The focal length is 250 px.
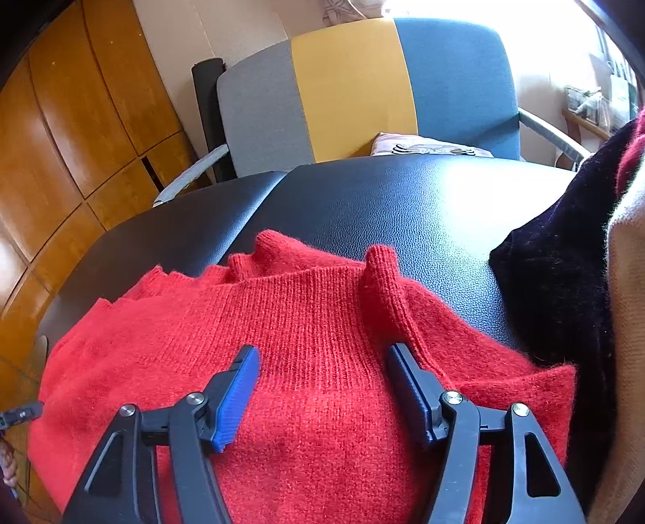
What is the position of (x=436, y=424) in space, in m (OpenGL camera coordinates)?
(0.037, -0.051, -0.062)

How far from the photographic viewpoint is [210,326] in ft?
0.499

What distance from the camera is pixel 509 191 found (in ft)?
0.712

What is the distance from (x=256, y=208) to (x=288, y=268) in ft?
0.577

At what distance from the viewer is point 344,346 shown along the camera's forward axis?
0.128 m

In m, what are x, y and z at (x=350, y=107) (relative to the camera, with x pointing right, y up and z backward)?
(0.093, 0.514, -0.716)

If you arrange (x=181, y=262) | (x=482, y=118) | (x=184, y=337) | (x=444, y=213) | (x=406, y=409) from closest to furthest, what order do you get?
(x=406, y=409) → (x=184, y=337) → (x=444, y=213) → (x=181, y=262) → (x=482, y=118)

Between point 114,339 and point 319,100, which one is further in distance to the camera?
point 319,100

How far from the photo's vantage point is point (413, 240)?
7.87 inches

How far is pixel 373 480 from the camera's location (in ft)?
0.213

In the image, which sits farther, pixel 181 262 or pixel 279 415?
pixel 181 262

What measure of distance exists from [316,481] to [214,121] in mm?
1214

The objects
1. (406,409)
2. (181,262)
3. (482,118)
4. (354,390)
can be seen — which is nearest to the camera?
(406,409)

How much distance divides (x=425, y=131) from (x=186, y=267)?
0.775 metres

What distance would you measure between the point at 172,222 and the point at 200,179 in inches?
40.58

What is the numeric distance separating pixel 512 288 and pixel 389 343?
0.326 ft

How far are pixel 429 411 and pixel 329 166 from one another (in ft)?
1.180

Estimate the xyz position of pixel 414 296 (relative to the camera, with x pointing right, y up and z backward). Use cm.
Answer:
(5.4, -2.0, -13.8)

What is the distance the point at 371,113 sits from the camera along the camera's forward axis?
0.708 m

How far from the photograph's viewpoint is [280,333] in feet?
0.458

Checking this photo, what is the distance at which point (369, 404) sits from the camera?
95 millimetres

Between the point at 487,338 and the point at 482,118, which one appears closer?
the point at 487,338

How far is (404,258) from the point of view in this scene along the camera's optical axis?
189 millimetres
